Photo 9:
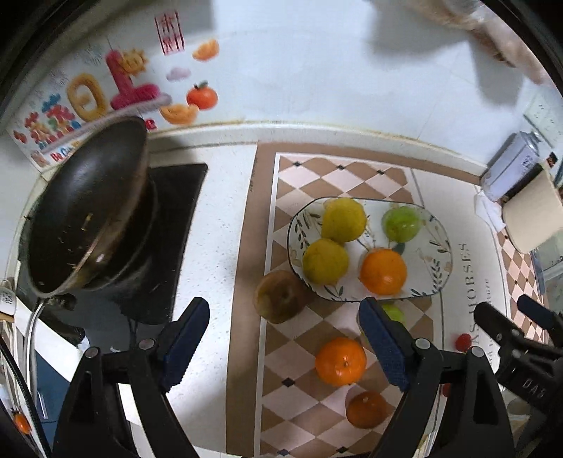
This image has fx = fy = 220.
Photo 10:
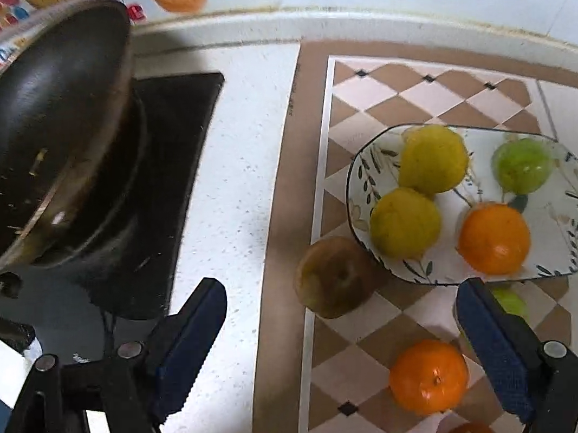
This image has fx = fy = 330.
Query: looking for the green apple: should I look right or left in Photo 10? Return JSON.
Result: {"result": "right"}
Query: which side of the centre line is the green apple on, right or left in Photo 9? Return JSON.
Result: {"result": "right"}
